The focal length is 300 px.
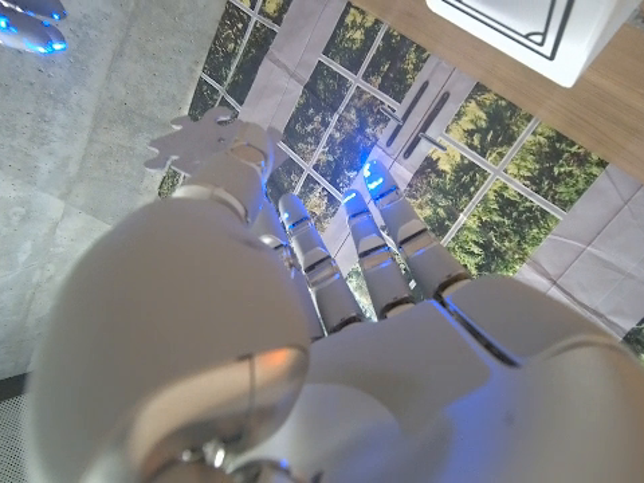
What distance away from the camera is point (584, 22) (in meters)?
0.130

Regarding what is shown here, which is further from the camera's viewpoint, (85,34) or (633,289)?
(85,34)

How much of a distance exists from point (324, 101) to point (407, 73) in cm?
18.6

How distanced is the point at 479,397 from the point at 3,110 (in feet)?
3.356

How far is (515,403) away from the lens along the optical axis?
48 mm

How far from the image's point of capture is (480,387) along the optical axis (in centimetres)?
5.3

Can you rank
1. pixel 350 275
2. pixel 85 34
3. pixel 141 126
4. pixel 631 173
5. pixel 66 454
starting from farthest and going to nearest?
pixel 141 126
pixel 85 34
pixel 350 275
pixel 631 173
pixel 66 454

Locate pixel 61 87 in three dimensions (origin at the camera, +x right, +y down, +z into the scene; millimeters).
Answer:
(-601, -326, 753)

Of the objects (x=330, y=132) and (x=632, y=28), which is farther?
(x=330, y=132)

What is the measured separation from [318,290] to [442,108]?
51.0 centimetres

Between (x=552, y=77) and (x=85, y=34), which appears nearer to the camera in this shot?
(x=552, y=77)

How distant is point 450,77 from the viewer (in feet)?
1.704

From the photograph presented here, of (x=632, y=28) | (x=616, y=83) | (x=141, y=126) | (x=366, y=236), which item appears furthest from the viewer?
(x=141, y=126)

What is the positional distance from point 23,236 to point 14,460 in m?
0.680

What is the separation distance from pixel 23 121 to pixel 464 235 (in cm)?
98.8

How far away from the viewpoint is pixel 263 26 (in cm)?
77.7

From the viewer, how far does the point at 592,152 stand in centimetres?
40.9

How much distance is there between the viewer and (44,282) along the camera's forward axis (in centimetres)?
101.2

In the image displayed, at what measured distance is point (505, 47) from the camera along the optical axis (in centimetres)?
19.0

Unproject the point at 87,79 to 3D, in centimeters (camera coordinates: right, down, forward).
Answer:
(-55.7, -35.5, 77.3)

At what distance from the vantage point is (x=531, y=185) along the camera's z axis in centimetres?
45.1

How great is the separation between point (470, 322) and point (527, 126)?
519 millimetres

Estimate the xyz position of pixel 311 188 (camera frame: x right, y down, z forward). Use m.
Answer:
(-0.020, -0.108, 0.678)
